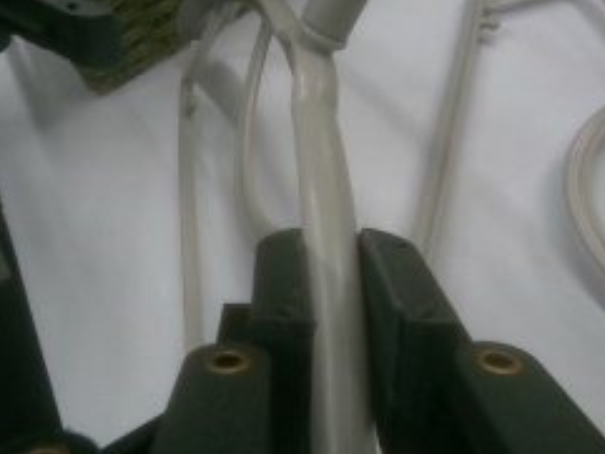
Query: checking depth order, the point at (x=99, y=194) or the point at (x=355, y=405) nearer the camera?
A. the point at (x=99, y=194)
B. the point at (x=355, y=405)
Result: B. the point at (x=355, y=405)
Query: Guess how far the point at (x=189, y=146) is from the lens.
A. 623 mm
B. 301 mm
Result: B. 301 mm
Query: Taking the point at (x=553, y=254) as the reference, how far behind it is the point at (x=450, y=166) in depth?
A. 38 mm
B. 9 mm
C. 23 mm
D. 14 mm
Result: A. 38 mm
Query: Which of these two is further from the camera: the point at (x=352, y=292), the point at (x=209, y=161)?
A. the point at (x=352, y=292)
B. the point at (x=209, y=161)
Result: B. the point at (x=209, y=161)
Query: Estimate how far the point at (x=553, y=254) lies from the point at (x=189, y=146) in the physical scene.
A. 88 mm
B. 129 mm
C. 60 mm
D. 190 mm
Result: D. 190 mm
